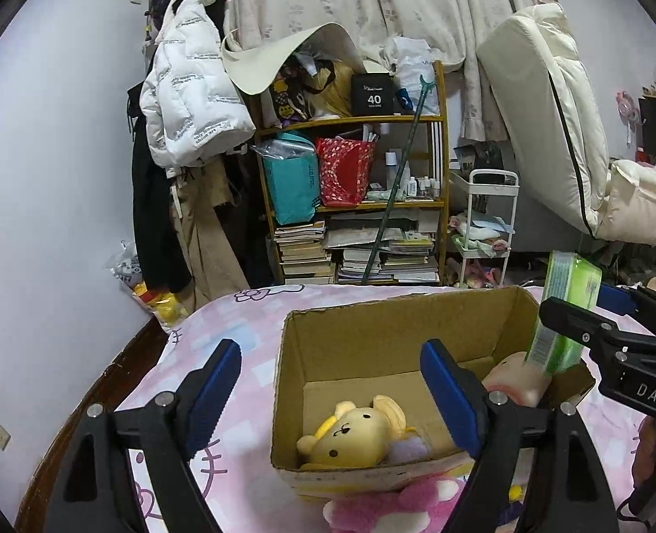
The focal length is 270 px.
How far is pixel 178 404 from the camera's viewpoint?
0.202 feet

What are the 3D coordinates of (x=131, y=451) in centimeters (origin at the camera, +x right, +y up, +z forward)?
(-24.3, -22.6, 20.5)

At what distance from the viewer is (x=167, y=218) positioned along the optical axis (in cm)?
83.1

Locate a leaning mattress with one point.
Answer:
[550, 116]

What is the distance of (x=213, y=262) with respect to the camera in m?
1.011

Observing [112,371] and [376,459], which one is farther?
[112,371]

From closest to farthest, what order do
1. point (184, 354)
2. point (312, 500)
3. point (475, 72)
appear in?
point (312, 500) < point (184, 354) < point (475, 72)

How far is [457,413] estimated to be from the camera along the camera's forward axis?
0.065 meters

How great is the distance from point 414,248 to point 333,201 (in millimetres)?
377

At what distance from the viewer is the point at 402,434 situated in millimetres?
202

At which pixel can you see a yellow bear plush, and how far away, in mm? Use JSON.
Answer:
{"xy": [357, 432], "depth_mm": 189}

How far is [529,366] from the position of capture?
0.175m

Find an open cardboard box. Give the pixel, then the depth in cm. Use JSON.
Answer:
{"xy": [317, 336], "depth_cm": 25.2}

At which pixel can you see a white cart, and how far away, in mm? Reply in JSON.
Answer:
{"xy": [489, 230], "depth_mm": 840}

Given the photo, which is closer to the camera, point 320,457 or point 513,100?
point 320,457

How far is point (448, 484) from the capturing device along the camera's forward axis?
13.1 cm

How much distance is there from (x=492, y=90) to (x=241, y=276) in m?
1.323

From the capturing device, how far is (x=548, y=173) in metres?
0.641

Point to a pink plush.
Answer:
(392, 516)

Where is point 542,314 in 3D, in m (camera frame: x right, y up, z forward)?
(0.130, -0.028, 0.125)

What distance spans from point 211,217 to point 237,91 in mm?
478

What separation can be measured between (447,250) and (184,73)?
1127mm
